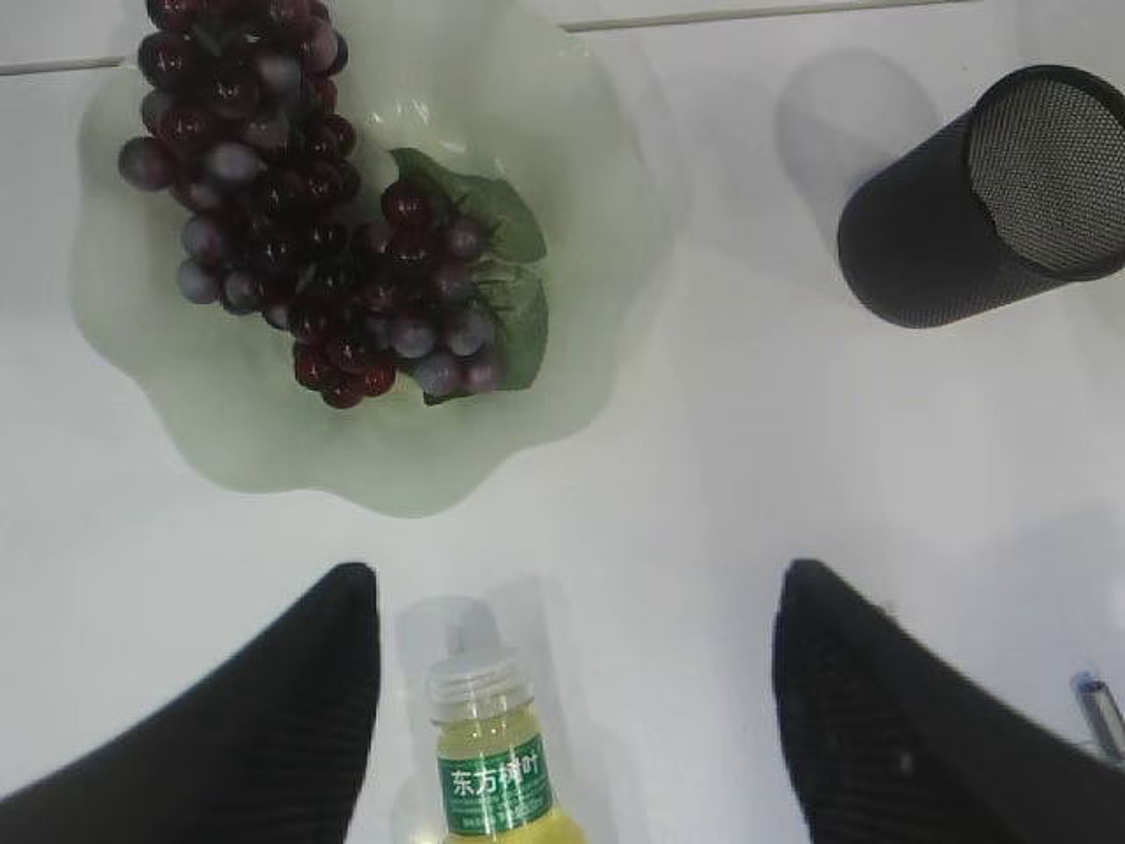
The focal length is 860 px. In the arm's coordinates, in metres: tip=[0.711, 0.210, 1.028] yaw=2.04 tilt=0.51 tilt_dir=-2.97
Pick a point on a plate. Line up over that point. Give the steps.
Plate: pixel (479, 83)
Where the gripper would land: (471, 536)
Offset right in the image ≈ -0.002 m
Offset up in the image ≈ 0.191 m
Image right, in the arm's axes = (cos(yaw), sin(yaw)) = (cos(2.04), sin(2.04)) = (-0.452, 0.892)
Image up, in the arm's axes = (-sin(yaw), cos(yaw)) = (-0.892, -0.452)
Move = offset right × image right + offset up × image up = -0.002 × (-0.452, 0.892) + 0.191 × (-0.892, -0.452) = (-0.169, -0.088) m
New position = tip + move = (0.711, 0.210) + (-0.169, -0.088) = (0.542, 0.122) m
Length of the move = √((-0.169)² + (-0.088)²) = 0.191 m
Lined up before the move (within 0.02 m)? 0.191 ≥ 0.02, so no
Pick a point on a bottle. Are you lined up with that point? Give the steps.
Bottle: pixel (498, 795)
Where the gripper would land: (471, 536)
Offset right in the image ≈ 0.009 m
Offset up in the image ≈ -0.090 m
Image right, in the arm's axes = (cos(yaw), sin(yaw)) = (cos(2.04), sin(2.04)) = (-0.452, 0.892)
Image up, in the arm's axes = (-sin(yaw), cos(yaw)) = (-0.892, -0.452)
Move = offset right × image right + offset up × image up = 0.009 × (-0.452, 0.892) + (-0.090) × (-0.892, -0.452) = (0.076, 0.049) m
New position = tip + move = (0.711, 0.210) + (0.076, 0.049) = (0.787, 0.259) m
Length of the move = √(0.076² + 0.049²) = 0.090 m
Lined up (within 0.02 m)? 0.090 ≥ 0.02, so no
